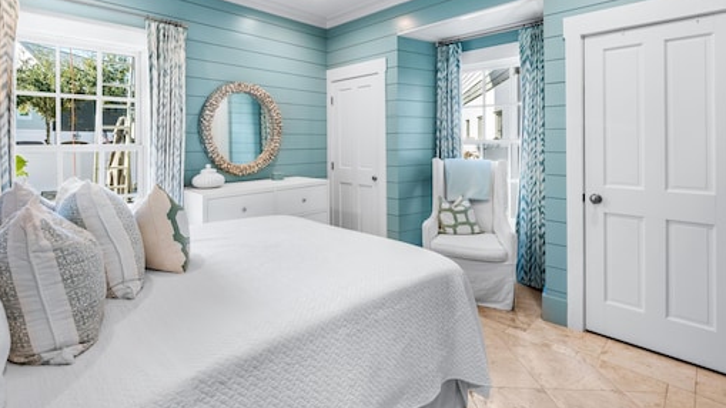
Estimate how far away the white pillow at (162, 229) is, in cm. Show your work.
Opposite edges: (154, 185), (174, 273)
True size ≈ 37.2 cm
Size in pixels = sqrt((174 - 154)^2 + (273 - 185)^2) = 90 px
Focal length ≈ 410 px
Depth = focal length * true size / size in pixels = 410 * 37.2 / 90 = 169.5 cm
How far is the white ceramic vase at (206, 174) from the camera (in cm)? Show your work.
Opposite edges: (191, 180), (225, 180)
True size ≈ 29.2 cm
Size in pixels = 225 - 191 = 34 px
Depth = focal length * true size / size in pixels = 410 * 29.2 / 34 = 352.1 cm
